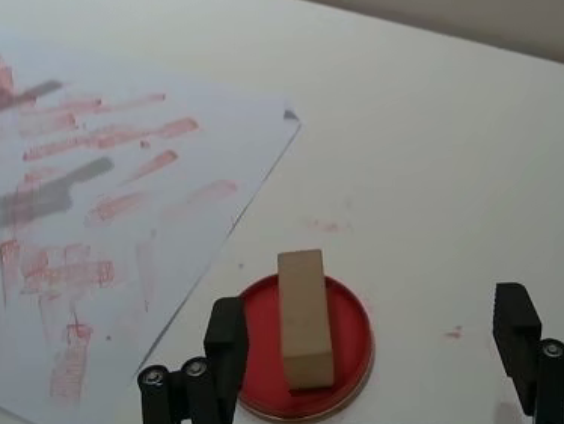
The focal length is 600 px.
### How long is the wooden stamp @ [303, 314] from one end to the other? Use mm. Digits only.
54

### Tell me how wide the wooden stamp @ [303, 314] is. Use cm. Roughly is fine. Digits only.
2

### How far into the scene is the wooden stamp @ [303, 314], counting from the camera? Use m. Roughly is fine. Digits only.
0.23

